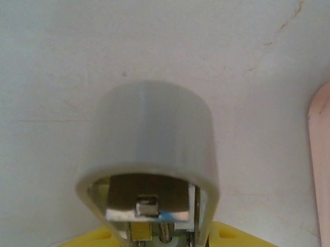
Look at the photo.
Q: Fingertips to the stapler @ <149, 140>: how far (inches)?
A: I estimate 2.3 in.
